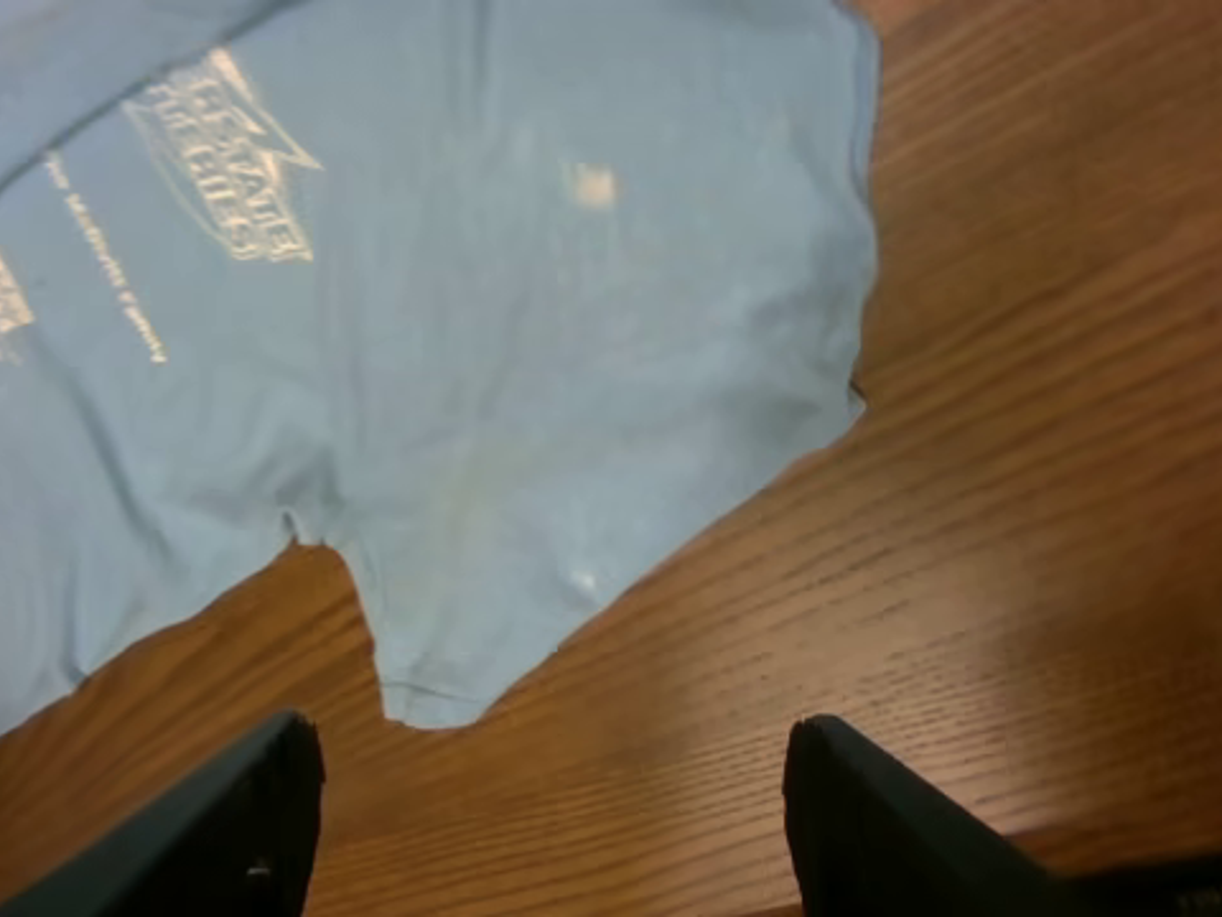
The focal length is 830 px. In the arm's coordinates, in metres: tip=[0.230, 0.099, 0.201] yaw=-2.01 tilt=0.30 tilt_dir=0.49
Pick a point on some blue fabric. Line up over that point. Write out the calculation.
Blue fabric: at (408, 301)
Going straight down, the gripper lands at: (699, 413)
Gap right in the image ≈ -0.111 m
Gap up in the image ≈ 0.036 m
Image right, in the arm's axes = (cos(yaw), sin(yaw)) = (cos(-2.01), sin(-2.01)) = (-0.425, -0.905)
Image up, in the arm's axes = (-sin(yaw), cos(yaw)) = (0.905, -0.425)
Move = gap right * image right + gap up * image up = -0.111 * (-0.425, -0.905) + 0.036 * (0.905, -0.425) = (0.080, 0.085) m
New position = tip + move = (0.230, 0.099) + (0.080, 0.085) = (0.310, 0.184) m
Distance to move = sqrt(0.080^2 + 0.085^2) = 0.117 m
Already lined up (within 0.02 m)? 0.117 >= 0.02, so no
